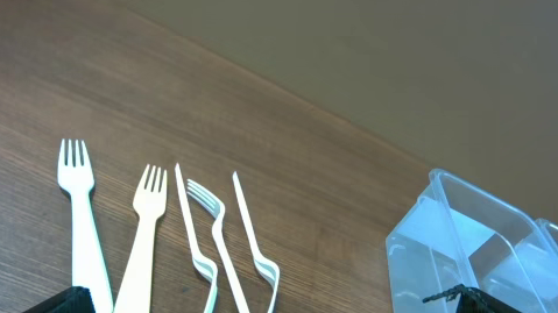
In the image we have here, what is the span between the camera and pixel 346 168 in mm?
511

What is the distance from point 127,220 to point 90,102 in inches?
5.95

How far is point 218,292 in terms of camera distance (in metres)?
0.279

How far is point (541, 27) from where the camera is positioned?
0.509 metres

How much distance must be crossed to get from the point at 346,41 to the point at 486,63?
0.202 m

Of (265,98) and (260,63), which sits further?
(260,63)

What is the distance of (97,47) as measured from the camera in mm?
460

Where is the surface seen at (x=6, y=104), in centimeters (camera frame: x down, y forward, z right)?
(-4.5, 32.5, -23.6)

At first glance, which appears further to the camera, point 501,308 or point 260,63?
point 260,63

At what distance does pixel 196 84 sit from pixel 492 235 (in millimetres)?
397

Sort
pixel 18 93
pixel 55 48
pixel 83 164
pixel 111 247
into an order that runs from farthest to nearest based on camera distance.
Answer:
pixel 55 48 → pixel 18 93 → pixel 83 164 → pixel 111 247

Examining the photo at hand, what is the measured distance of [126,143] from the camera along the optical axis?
1.166 ft

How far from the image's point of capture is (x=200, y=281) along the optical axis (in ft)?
0.917

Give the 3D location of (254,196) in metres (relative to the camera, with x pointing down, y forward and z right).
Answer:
(0.040, 0.382, -0.025)

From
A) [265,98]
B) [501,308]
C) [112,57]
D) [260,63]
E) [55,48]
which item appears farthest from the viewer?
[260,63]

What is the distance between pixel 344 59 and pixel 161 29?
0.280m

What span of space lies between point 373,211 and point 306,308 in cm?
18.9

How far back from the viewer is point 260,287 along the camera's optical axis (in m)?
0.298

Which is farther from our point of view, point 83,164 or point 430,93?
point 430,93

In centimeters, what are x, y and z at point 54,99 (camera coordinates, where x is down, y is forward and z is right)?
(-5.4, 35.7, -21.3)

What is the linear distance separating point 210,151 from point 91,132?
0.116 m

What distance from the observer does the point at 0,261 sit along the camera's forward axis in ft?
0.743

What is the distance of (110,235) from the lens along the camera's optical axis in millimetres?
274
